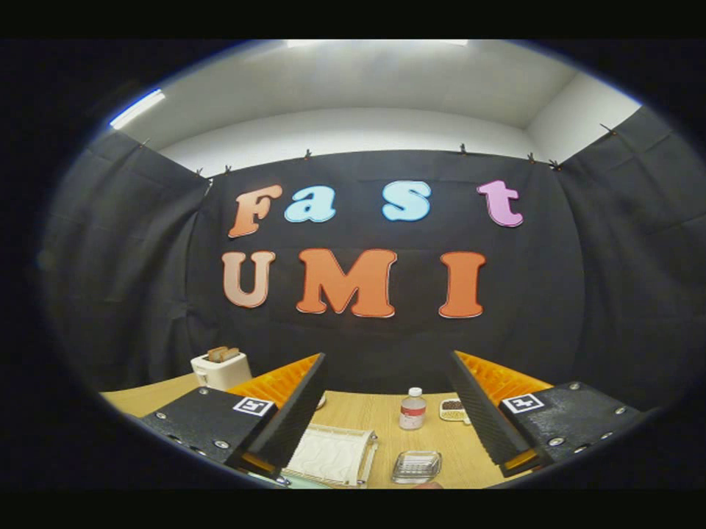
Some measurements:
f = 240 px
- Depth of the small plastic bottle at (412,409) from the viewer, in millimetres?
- ~459 millimetres.
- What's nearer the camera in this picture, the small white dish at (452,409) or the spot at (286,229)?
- The small white dish at (452,409).
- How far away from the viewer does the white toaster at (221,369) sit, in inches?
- ~23.2 inches.
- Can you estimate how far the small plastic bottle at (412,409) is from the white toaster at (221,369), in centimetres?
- ~55.9 centimetres.
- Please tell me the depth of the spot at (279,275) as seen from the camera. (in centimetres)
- ~91.1 centimetres.
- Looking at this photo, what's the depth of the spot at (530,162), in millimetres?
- ~831 millimetres.
